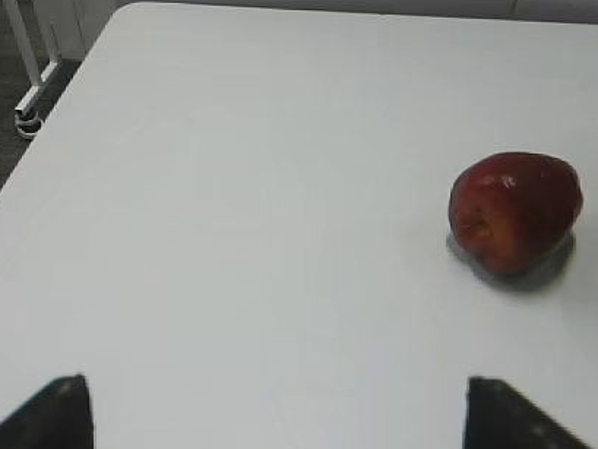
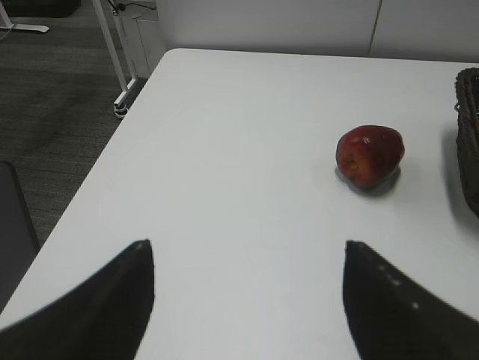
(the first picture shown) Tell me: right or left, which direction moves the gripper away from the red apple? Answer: left
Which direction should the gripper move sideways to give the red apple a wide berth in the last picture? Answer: left
